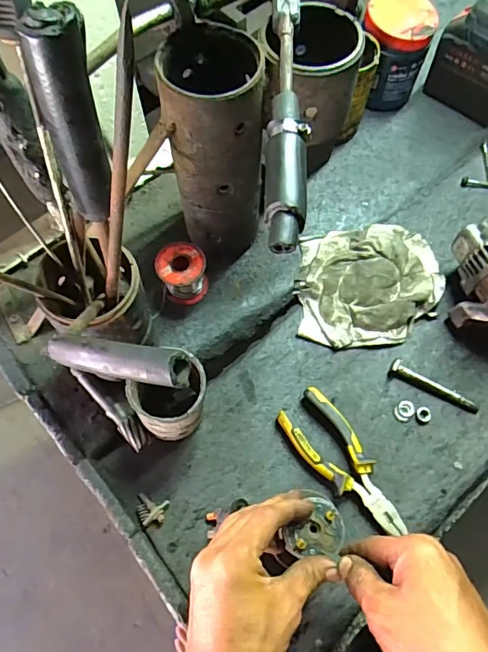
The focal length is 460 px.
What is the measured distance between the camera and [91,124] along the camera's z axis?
0.26 metres

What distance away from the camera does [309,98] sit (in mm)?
393

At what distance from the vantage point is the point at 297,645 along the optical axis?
0.42m

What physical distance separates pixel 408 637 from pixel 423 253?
418 mm

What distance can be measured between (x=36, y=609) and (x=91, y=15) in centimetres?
127.1

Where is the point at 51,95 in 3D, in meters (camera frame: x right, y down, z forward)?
(-0.098, -0.117, 0.235)

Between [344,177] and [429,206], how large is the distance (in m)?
0.12

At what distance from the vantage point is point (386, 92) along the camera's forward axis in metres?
0.64

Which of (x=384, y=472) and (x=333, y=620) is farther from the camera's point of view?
(x=384, y=472)

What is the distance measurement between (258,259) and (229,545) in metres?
0.34

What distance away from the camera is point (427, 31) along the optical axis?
1.903ft

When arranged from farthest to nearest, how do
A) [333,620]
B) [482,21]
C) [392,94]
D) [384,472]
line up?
[392,94] > [482,21] > [384,472] > [333,620]

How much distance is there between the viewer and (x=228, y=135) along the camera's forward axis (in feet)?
1.30

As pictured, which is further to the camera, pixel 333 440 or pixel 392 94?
pixel 392 94

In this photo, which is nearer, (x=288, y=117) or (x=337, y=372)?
(x=288, y=117)

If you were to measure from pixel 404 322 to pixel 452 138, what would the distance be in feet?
1.01

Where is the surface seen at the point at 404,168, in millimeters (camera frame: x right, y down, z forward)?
(219, -215, 631)

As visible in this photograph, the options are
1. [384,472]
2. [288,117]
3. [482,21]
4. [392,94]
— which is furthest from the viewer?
[392,94]

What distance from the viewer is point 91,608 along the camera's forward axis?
112.3cm

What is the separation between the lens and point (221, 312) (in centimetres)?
54.7

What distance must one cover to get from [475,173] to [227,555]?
580 mm

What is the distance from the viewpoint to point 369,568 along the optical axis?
34.1 cm

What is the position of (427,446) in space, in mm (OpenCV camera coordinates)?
(196, 129, 495)
